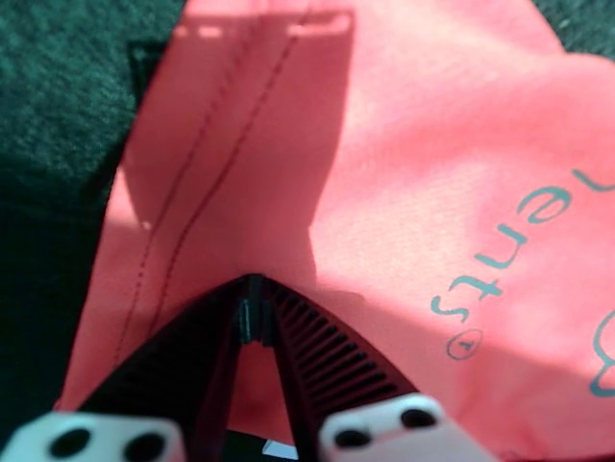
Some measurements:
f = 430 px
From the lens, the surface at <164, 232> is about 11.3 cm away.
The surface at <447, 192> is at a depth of 11.8 cm.
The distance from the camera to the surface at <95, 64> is 9.4 cm.
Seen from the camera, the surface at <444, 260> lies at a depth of 12.9 cm.
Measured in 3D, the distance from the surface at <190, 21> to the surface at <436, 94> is 5.6 cm.
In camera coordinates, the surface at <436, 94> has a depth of 10.0 cm.
